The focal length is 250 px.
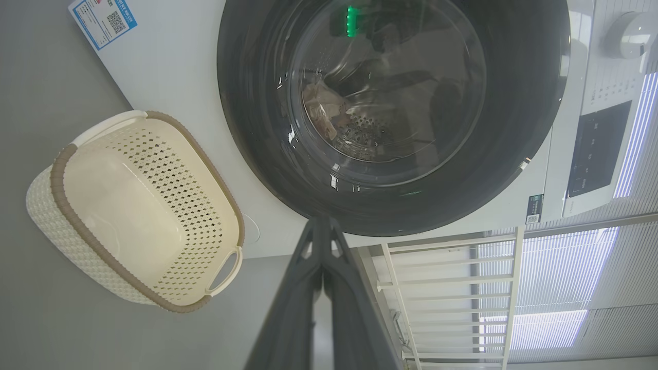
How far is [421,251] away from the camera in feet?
4.965

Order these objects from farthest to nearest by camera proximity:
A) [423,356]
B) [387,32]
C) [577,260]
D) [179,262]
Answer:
[423,356] > [577,260] > [179,262] > [387,32]

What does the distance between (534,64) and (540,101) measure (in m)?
0.048

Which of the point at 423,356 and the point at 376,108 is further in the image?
the point at 423,356

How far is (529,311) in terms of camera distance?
1.576 metres

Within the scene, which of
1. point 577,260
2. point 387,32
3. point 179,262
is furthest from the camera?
point 577,260

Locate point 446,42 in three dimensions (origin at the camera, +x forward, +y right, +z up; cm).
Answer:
(33.8, 16.2, 18.7)

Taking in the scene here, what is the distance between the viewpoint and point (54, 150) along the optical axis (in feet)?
1.131

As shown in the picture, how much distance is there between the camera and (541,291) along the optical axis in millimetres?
1483

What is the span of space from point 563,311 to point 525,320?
23.5 cm

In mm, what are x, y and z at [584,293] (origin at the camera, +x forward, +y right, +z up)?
(1414, 1533, -692)

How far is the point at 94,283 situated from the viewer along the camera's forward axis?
13.91 inches

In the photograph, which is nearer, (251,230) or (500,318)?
(251,230)

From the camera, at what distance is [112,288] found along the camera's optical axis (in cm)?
33.1

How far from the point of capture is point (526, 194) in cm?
41.1

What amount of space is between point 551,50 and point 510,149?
0.128m

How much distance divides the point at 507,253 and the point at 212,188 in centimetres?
161.0

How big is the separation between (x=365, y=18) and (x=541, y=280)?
1848mm

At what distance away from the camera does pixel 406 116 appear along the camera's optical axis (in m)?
0.410

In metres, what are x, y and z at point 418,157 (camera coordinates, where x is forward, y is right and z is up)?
(0.426, 0.152, 0.036)

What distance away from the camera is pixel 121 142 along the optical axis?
0.401 m

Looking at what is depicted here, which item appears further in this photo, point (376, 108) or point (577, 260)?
point (577, 260)

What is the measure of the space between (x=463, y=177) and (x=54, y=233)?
557mm
